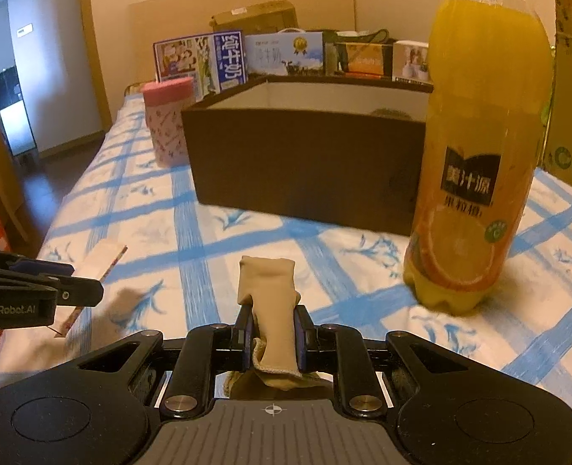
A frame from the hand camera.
[request] What's the distance from my viewpoint to the surface at (113, 332)?
[reply] It's roughly 21.6 cm from the lens.
[request] Depth estimate for the surface at (376, 333), please.
[reply] 21.4 cm, roughly.
[request] From the camera, how far is the surface at (394, 79)?
[reply] The surface at (394, 79) sits about 68.6 cm away.
[request] So how far away from us is the surface at (540, 299) in this picture?
[reply] The depth is 21.5 cm.
[request] Say which is nearer to the lens: the surface at (130, 18) or the surface at (202, 313).
[reply] The surface at (202, 313), I think.
[request] I'm checking: the surface at (167, 255) further than 60 cm from the camera?
[reply] nope
[request] Find the distance between the surface at (376, 333) and the surface at (540, 299).
[reply] They're about 17.0 cm apart.
[request] What is the true 3D distance from the surface at (130, 18) to the surface at (202, 313)?
[reply] They're about 176.6 cm apart.
